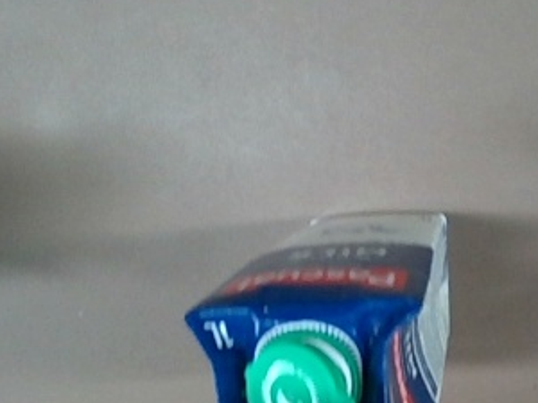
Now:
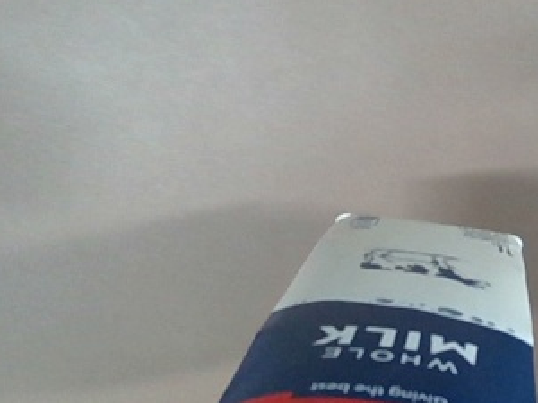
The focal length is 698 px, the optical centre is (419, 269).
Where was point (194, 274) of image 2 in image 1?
hidden
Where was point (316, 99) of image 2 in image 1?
[475, 204]
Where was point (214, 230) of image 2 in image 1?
hidden
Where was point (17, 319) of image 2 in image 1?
[146, 392]
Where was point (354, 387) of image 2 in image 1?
moved
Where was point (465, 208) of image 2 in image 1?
out of view
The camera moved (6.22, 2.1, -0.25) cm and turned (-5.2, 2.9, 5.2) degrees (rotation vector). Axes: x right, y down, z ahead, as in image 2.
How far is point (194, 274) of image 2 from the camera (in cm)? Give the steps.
Same point in image 1: hidden, so can't triangulate
Depth ≈ 40.4 cm
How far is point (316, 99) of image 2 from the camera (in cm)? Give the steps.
Same point in image 1: (475, 204)
Lens distortion: small
With the camera's turn undone = (475, 204) rotated by (5.2, -2.9, -5.2) degrees = (431, 136)
Shift in x = 431 − 316 = 115 px
Pixels from centre = 431 − 419 = 12 px
Depth = (focal length × move right − pixels from centre × move ahead) / shift = (698 × 6.22 − 12 × (-0.25)) / 115 = (4341.56 − (-3)) / 115 = 4344.56 / 115 = 37.8 cm
